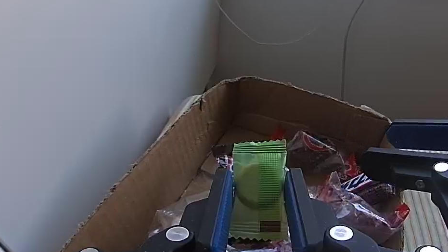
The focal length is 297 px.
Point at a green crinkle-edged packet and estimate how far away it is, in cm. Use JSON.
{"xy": [259, 192], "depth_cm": 12.3}
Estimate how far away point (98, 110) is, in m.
0.211
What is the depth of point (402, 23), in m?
0.602
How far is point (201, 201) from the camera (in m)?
0.100
